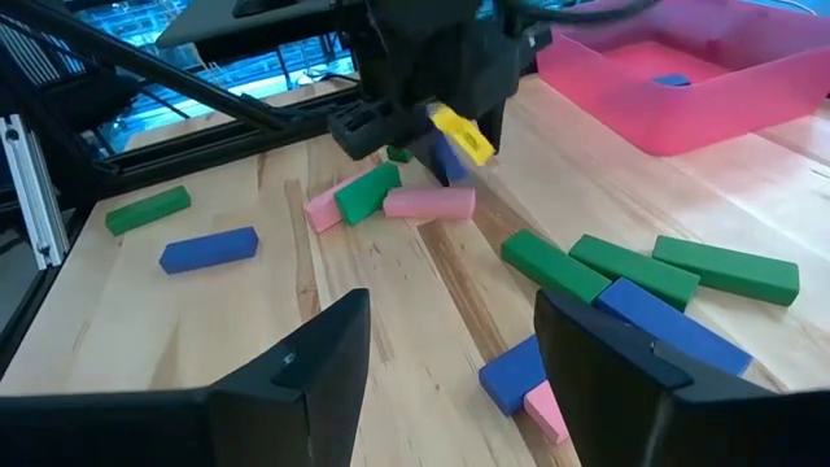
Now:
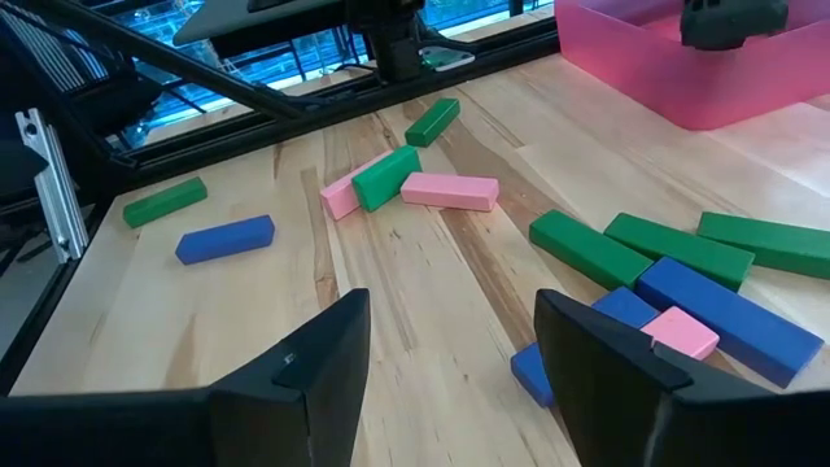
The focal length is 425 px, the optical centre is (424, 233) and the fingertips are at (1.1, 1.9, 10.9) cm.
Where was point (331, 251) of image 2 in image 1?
[313, 263]
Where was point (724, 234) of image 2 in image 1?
[675, 257]
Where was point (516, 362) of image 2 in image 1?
[484, 374]
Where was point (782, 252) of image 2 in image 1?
[726, 275]
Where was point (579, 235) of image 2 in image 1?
[546, 254]
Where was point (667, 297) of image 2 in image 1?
[621, 315]
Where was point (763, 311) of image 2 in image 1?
[703, 330]
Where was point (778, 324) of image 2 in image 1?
[716, 342]
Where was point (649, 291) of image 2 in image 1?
[606, 309]
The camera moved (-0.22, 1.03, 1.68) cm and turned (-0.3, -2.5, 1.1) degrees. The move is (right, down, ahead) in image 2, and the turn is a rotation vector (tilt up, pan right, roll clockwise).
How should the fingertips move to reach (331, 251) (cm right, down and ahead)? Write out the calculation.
Match in image 1: (313, 263)
Lens distortion: small, but the parallax is too slight for a reliable depth
Estimated depth ≈ 32.0 cm
Right of the camera = (x - centre x) * depth / focal length = (331 - 424) * 32.0 / 425 = -7.0 cm
Down from the camera = (y - centre y) * depth / focal length = (251 - 233) * 32.0 / 425 = 1.4 cm
Offset = (right, down, depth) - fingertips = (-7.0, 1.4, 32.0) - (1.1, 1.9, 10.9) = (-8.1, -0.5, 21.1) cm
Between the fingers? no
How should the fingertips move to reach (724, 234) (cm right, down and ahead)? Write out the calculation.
Match in image 1: (675, 257)
Lens distortion: small
With the camera's turn undone = (675, 257) rotated by (0.3, 2.5, -1.1) degrees = (701, 250)
Disparity in x = 701 - 724 = -23 px
Pixels from centre = 701 - 424 = 277 px
Depth = (focal length * move right - pixels from centre * move ahead) / disparity = (425 * (-0.22) - 277 * 1.68) / (-23) = (-93.5 - 465.36) / (-23) = -558.86 / (-23) = 24.3 cm
Right of the camera ≈ 17.3 cm
Down from the camera ≈ 0.0 cm
Offset = (right, down, depth) - fingertips = (17.3, 0.0, 24.3) - (1.1, 1.9, 10.9) = (16.2, -1.9, 13.4) cm
Between the fingers? no
